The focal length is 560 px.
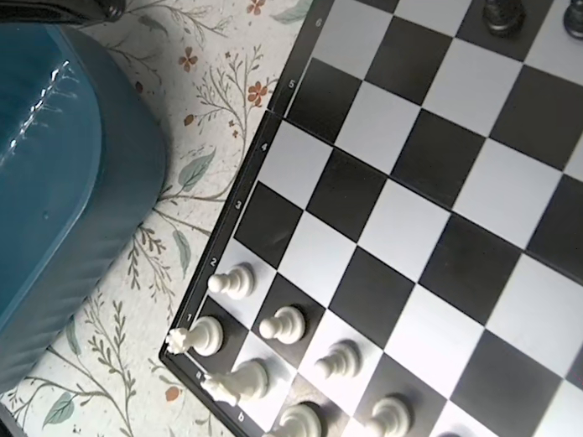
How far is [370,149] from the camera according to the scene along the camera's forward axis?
26.1cm

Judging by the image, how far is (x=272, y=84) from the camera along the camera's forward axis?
309 mm

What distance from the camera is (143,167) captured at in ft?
1.03

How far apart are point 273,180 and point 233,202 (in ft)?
0.09

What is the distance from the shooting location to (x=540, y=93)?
22.4cm

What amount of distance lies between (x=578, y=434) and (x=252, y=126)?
0.20 metres

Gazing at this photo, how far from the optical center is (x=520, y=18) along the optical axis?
0.23m

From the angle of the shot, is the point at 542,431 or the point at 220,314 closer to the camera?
the point at 542,431

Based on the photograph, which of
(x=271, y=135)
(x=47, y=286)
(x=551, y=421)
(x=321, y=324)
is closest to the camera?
(x=551, y=421)

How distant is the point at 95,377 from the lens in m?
0.37

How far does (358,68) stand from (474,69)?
5.5 centimetres

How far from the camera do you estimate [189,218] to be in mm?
334

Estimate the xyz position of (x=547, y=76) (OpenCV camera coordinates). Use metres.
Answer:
(0.102, -0.054, 0.223)

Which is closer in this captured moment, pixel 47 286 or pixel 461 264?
pixel 461 264

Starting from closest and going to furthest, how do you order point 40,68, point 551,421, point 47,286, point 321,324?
point 551,421 → point 321,324 → point 47,286 → point 40,68

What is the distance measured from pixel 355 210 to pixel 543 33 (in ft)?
0.35

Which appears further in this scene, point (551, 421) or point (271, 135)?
point (271, 135)

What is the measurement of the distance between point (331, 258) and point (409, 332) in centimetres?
4.7

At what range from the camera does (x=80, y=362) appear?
373 mm

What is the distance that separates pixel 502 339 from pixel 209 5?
0.24 metres

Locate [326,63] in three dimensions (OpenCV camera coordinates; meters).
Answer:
(0.017, -0.073, 0.274)

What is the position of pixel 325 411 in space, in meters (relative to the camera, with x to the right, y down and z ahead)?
(0.015, 0.080, 0.266)

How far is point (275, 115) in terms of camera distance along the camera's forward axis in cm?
28.8
